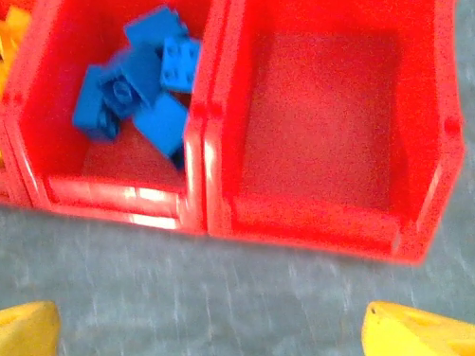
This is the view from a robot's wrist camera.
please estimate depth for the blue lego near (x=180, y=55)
Around 24.9 cm
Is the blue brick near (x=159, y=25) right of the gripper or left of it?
Left
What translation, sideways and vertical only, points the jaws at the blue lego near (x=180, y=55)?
Left by 2.1 cm and up by 3.9 cm
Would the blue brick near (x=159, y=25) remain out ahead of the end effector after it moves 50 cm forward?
Nope
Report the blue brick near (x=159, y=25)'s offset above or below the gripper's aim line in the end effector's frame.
Up by 5.6 cm
